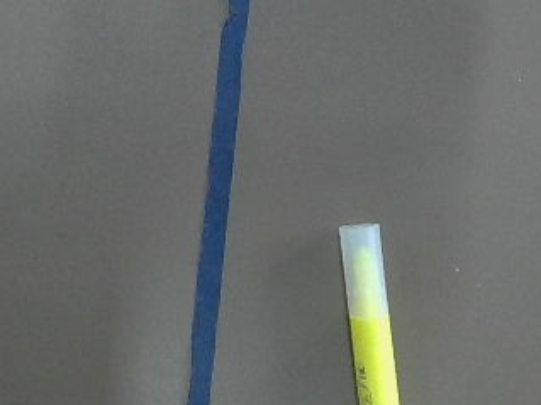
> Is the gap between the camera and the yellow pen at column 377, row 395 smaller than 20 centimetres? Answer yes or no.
No
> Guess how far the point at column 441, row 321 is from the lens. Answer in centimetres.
I'd estimate 33.2 centimetres.
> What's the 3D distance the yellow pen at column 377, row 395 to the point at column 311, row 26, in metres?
They're about 0.150 metres apart.
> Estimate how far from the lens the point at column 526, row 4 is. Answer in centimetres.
The point at column 526, row 4 sits about 32.6 centimetres away.
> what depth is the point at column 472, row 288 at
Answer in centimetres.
It's about 33.2 centimetres away.
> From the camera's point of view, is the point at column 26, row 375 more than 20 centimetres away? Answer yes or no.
Yes
